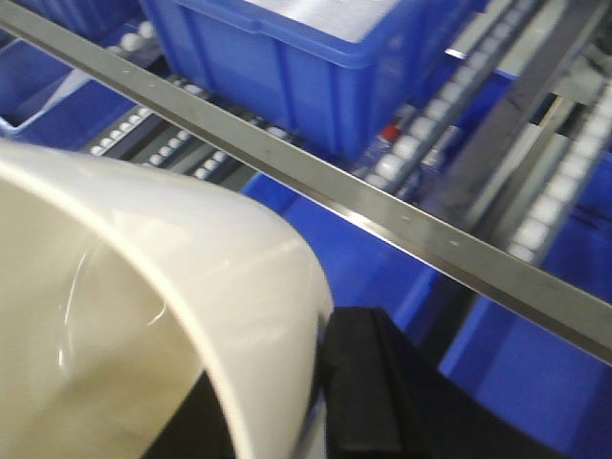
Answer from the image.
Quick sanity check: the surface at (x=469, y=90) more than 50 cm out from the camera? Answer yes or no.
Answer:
Yes.
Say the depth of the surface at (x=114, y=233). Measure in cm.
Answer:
About 7.7 cm.
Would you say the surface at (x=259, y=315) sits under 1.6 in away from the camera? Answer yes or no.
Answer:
No.
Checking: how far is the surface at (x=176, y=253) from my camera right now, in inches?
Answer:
About 3.2 in.
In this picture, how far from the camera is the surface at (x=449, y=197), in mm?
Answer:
About 505 mm.
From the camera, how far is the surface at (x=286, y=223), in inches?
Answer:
About 5.6 in.
